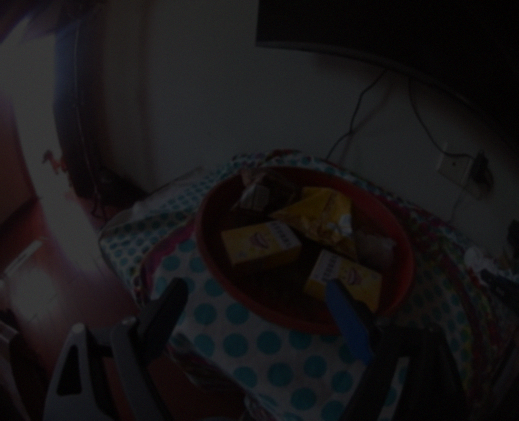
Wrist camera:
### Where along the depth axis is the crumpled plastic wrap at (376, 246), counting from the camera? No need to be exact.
9 in

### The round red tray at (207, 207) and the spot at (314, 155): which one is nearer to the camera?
the round red tray at (207, 207)

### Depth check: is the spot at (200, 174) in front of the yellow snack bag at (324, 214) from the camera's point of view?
no

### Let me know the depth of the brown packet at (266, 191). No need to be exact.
11 in

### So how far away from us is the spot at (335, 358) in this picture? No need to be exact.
6 in

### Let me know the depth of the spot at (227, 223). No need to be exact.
12 in

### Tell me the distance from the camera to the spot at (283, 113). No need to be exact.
20 in

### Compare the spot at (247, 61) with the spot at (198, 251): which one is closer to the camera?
the spot at (198, 251)

